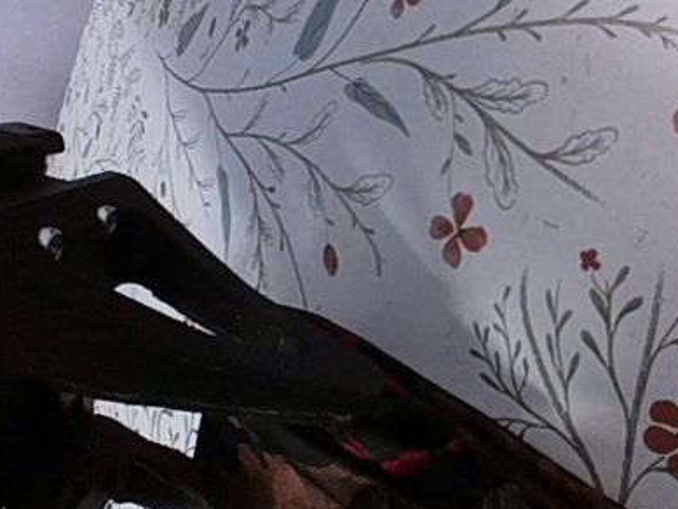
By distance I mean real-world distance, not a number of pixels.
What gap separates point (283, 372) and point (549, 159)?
59 mm

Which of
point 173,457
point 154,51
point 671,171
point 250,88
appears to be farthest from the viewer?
point 154,51

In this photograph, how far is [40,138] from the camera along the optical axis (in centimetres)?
12.5

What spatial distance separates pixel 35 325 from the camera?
0.08 metres

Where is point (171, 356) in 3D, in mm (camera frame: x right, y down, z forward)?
(-26, 16, 90)

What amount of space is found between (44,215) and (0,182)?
22mm

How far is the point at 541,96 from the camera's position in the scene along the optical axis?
10.1 centimetres

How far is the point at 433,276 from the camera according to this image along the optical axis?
4.75 inches

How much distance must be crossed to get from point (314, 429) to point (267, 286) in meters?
0.07

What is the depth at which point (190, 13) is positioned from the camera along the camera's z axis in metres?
0.25

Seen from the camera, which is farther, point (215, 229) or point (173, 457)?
point (215, 229)

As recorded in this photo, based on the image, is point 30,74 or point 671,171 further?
point 30,74

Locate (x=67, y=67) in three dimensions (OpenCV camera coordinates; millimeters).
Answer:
(-279, -180, 539)

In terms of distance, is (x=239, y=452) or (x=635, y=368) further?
(x=239, y=452)

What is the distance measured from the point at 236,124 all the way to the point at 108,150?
6.91 inches

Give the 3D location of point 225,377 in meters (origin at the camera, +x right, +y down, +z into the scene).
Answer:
(-0.018, 0.020, 0.094)

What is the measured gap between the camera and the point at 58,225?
0.10 meters

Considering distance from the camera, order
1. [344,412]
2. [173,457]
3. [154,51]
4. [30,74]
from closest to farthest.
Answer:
[344,412] < [173,457] < [154,51] < [30,74]

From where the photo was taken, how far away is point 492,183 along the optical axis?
110mm

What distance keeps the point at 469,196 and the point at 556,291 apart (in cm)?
2.7

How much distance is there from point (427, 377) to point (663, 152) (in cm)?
6.4

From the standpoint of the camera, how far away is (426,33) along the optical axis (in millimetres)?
127

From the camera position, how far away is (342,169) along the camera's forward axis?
14.8 centimetres
